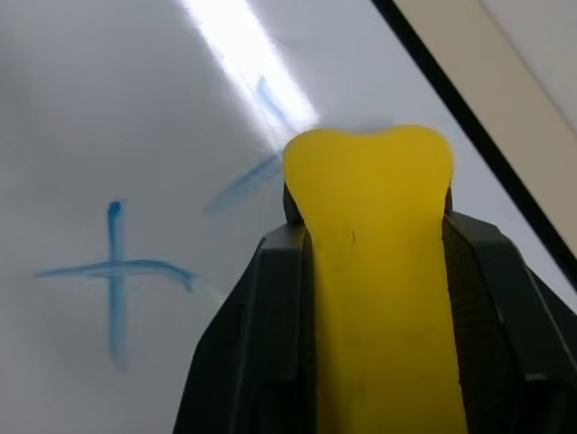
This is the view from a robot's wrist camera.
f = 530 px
Check whether the surface at column 285, row 238 lies at a greater depth than the surface at column 520, row 17. True or false?
Answer:
false
If I'm looking through this camera, how far away is the surface at column 422, row 201 in inches?
Answer:
about 3.7in
Work out how far the surface at column 296, row 109 is from the camera's viewpoint. Report lengths in inches.
Answer:
about 5.0in
What distance is the surface at column 33, row 270 from the camera at in inches?
Answer:
about 4.9in
depth from camera for the surface at column 215, row 44
Report lengths in inches.
Answer:
about 5.1in
Is the surface at column 357, row 80 more than 3in from where the picture was taken? True or false?
Answer:
true
What distance is there between the surface at column 357, row 80 and the surface at column 296, row 109 in inches?
Answer:
about 0.7in
